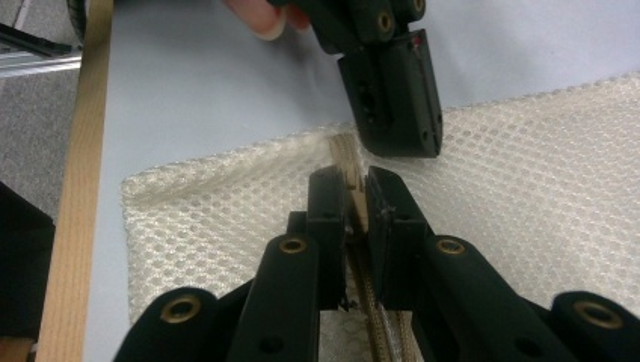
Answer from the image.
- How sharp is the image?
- Somewhat soft and grainy.
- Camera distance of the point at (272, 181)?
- 0.107 m.
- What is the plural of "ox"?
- Oxen
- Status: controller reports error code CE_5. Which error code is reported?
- CE_5
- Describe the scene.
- Black gripper jaws reach over a cream mesh fabric with a zipper, lying on a pale table with a wooden edge. Another black mechanical part hangs above the fabric, with a person's fingertips beside it. Grey carpet is visible at the left.
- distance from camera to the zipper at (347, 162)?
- 0.107 m.
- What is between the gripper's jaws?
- A beige strip, apparently part of a zipper.
